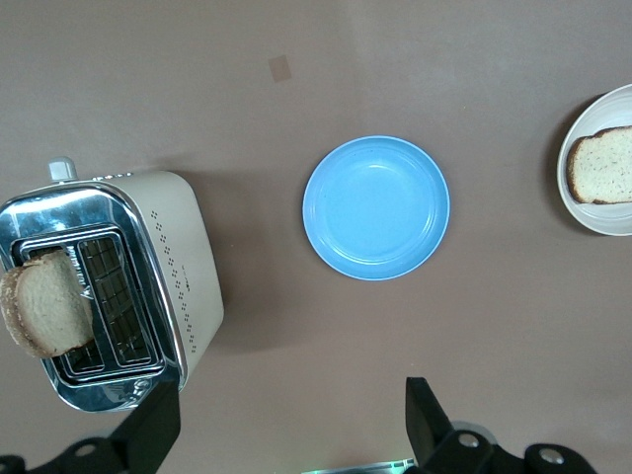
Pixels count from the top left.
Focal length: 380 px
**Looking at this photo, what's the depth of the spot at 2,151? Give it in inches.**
The spot at 2,151 sits about 20.9 in away.

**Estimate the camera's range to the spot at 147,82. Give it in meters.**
Somewhere near 0.508 m.

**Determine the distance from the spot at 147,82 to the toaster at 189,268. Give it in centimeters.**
Roughly 26.0 cm.

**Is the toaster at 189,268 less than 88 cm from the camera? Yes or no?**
Yes

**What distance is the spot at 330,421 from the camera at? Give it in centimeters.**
63.2 cm.

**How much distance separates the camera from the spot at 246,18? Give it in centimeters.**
48.7 cm or so.

